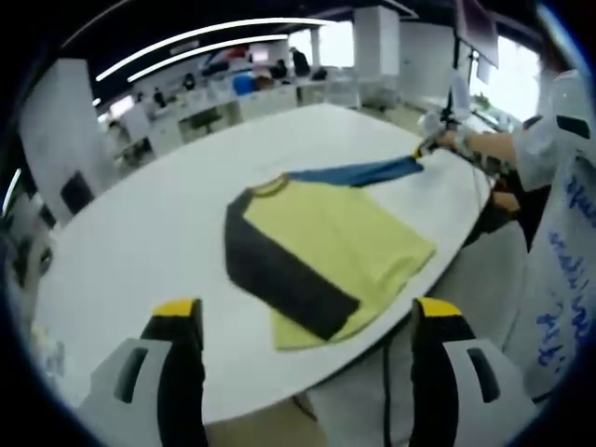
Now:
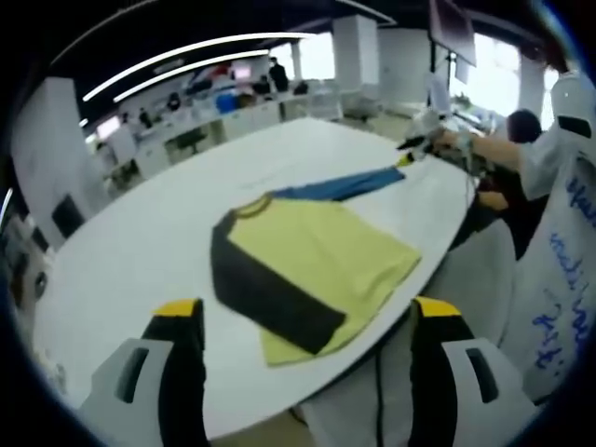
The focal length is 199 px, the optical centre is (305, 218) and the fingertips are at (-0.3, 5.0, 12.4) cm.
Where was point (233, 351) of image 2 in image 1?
[242, 333]
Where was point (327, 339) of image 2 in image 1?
[340, 325]
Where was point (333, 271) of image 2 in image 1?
[349, 256]
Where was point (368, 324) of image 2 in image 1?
[381, 313]
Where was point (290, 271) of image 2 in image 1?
[305, 253]
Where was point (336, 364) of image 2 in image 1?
[347, 352]
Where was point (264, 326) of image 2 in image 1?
[277, 309]
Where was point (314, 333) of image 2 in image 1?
[326, 319]
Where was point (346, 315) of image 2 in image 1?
[361, 302]
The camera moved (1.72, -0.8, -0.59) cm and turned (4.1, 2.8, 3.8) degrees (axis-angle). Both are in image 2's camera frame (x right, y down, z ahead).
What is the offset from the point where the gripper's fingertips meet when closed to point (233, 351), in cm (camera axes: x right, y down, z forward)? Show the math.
In image 1: (242, 333)
Lens distortion: too large to triangulate
Estimated depth: about 26.1 cm
Right of the camera: about -12.1 cm
Down from the camera: about 22.2 cm
From the fingertips = (right, down, depth) - fingertips = (-12.1, 22.2, 26.1) - (-0.3, 5.0, 12.4) = (-11.8, 17.2, 13.7) cm
Between the fingers? no
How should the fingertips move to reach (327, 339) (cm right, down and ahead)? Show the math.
In image 1: (340, 325)
Lens distortion: too large to triangulate
Estimated depth: about 26.8 cm
Right of the camera: about 3.4 cm
Down from the camera: about 18.9 cm
From the fingertips = (right, down, depth) - fingertips = (3.4, 18.9, 26.8) - (-0.3, 5.0, 12.4) = (3.7, 13.9, 14.4) cm
Between the fingers? no
